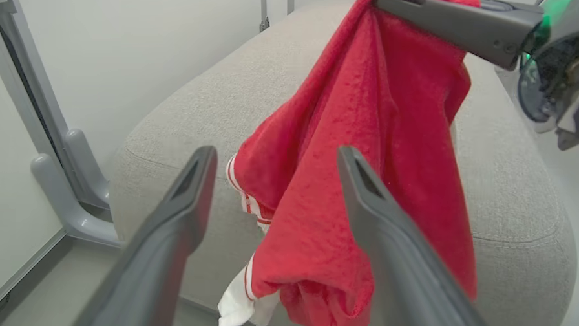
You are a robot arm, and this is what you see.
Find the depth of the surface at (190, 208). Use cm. 8.3
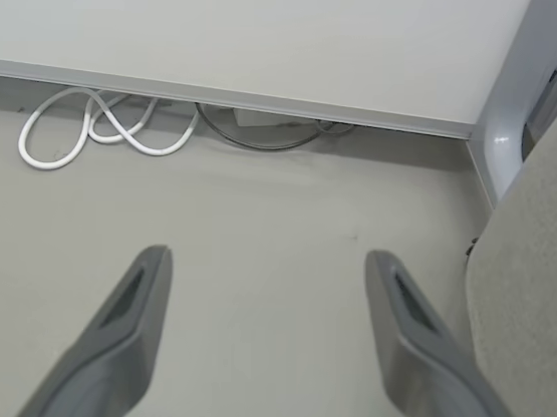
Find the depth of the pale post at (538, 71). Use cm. 48.9
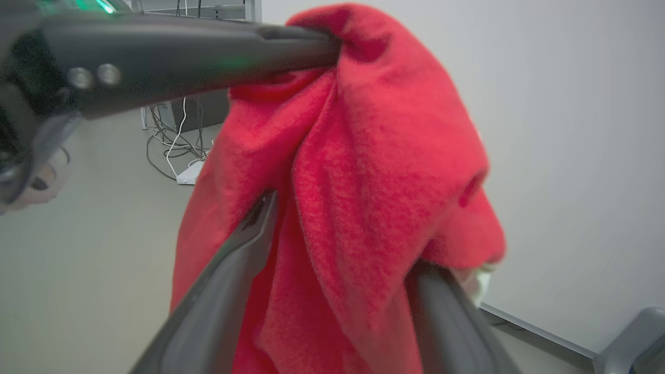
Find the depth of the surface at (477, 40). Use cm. 42.7
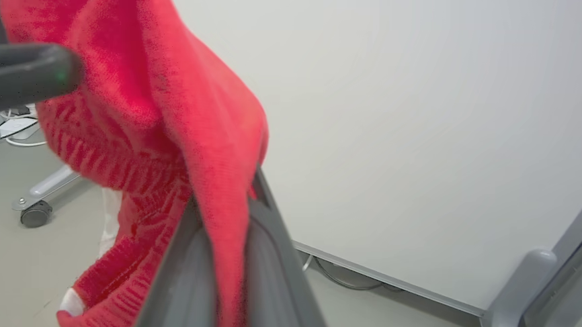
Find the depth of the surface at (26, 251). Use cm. 62.0
